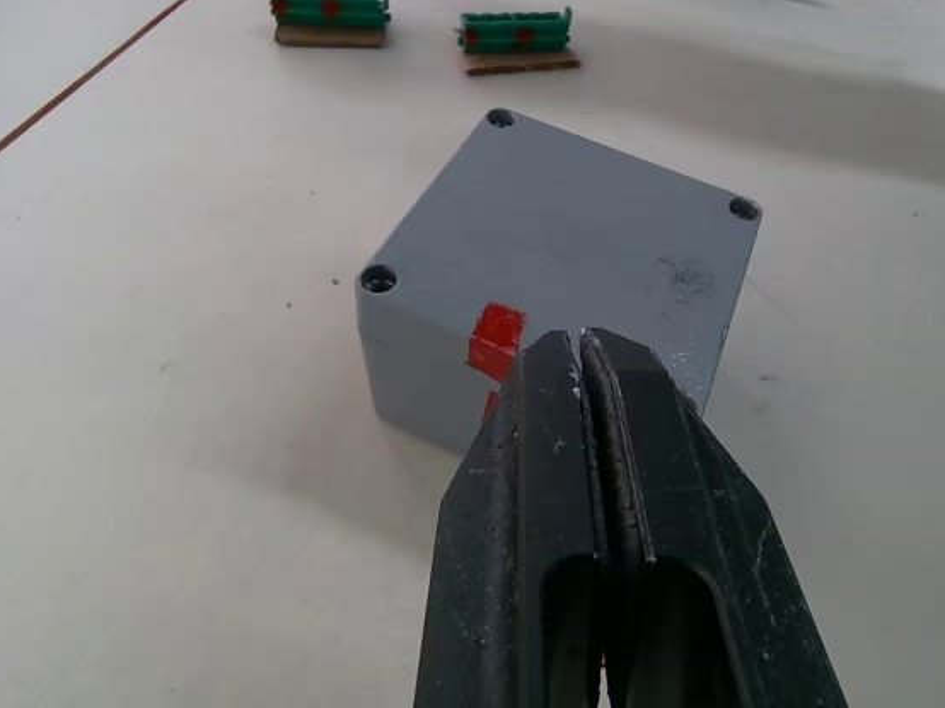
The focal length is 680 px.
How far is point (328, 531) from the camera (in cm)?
16.5
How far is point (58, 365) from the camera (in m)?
0.184
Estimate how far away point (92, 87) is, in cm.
25.3
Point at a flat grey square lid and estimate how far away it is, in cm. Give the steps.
Pixel: (597, 241)
Opposite edges: (416, 205), (734, 301)
Size in the image = √((734 − 416)² + (301 − 205)²) = 332 px
Actual size ≈ 7.5 cm
Depth = focal length × actual size / size in the image = 680 × 7.5 / 332 = 15.4 cm
